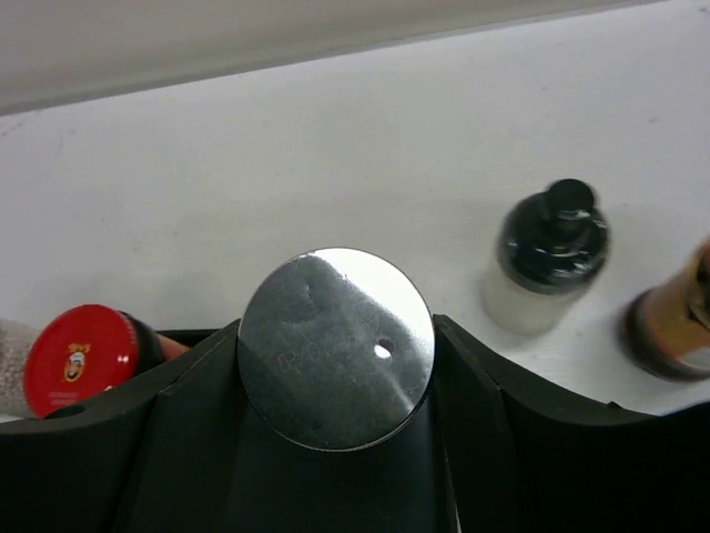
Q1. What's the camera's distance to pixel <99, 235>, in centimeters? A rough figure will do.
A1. 44 cm

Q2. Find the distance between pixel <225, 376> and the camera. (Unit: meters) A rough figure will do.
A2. 0.12 m

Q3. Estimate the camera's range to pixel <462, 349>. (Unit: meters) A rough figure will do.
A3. 0.11 m

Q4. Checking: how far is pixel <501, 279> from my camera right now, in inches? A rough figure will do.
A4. 11 in

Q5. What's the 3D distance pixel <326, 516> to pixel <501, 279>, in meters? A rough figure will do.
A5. 0.21 m

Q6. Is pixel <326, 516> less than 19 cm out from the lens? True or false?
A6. false

